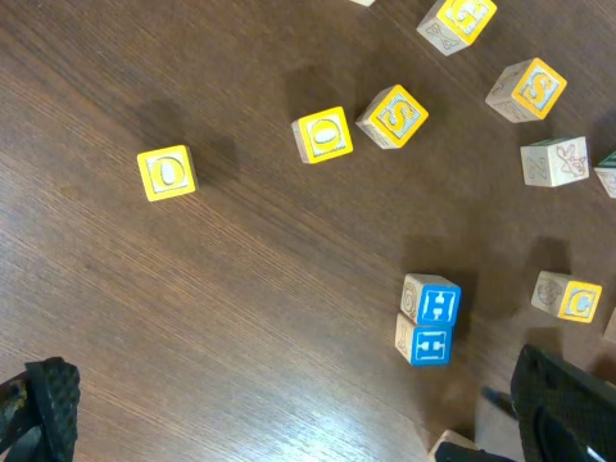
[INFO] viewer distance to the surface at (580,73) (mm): 329
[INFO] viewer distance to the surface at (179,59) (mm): 275
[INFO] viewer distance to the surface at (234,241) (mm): 302
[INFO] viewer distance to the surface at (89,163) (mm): 275
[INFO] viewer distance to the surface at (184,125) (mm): 283
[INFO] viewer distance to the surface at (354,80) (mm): 299
